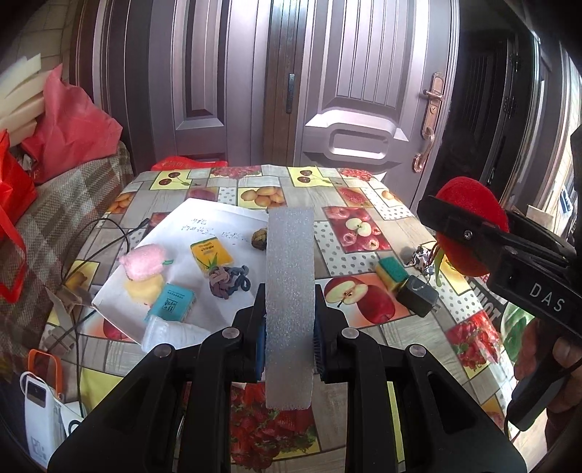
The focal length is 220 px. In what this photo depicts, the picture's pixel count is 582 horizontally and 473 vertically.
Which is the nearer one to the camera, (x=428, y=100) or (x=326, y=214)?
(x=326, y=214)

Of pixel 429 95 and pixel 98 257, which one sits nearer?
pixel 98 257

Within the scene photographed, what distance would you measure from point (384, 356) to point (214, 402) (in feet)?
0.198

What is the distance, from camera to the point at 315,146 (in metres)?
0.917

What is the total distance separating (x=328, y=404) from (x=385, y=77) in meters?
1.092

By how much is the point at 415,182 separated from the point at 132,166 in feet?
4.420

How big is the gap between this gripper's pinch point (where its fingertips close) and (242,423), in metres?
0.196

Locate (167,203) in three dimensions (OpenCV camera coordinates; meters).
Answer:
(-0.305, -0.089, 0.506)

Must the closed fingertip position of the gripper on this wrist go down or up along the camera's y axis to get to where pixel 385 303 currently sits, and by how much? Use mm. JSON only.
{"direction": "down", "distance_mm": 77}

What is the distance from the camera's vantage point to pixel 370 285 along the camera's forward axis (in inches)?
14.82

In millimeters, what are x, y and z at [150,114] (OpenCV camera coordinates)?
(-589, -526, 714)

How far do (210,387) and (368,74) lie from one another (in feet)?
3.437

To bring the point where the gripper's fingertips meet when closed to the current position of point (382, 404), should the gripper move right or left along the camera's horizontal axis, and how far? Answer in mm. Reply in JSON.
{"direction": "right", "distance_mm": 26}

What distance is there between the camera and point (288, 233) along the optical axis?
9.7cm

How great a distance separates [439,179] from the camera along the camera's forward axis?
1.808 meters

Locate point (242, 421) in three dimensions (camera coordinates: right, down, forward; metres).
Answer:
(-0.053, 0.212, 0.192)

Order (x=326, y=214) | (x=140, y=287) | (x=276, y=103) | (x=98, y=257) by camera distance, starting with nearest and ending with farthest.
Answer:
(x=140, y=287)
(x=98, y=257)
(x=326, y=214)
(x=276, y=103)

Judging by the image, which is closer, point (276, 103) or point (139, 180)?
point (139, 180)

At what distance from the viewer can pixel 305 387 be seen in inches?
3.40

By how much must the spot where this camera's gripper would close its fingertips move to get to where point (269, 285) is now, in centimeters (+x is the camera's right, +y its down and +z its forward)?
(-0.7, -1.5, -3.8)

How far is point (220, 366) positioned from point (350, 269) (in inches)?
14.55

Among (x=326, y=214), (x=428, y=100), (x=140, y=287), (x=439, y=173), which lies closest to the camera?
(x=140, y=287)

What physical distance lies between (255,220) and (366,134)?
0.751 meters

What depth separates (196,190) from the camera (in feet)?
1.839

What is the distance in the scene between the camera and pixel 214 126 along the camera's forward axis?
80.7 cm

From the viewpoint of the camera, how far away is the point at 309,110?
819mm

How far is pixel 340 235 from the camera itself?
476mm
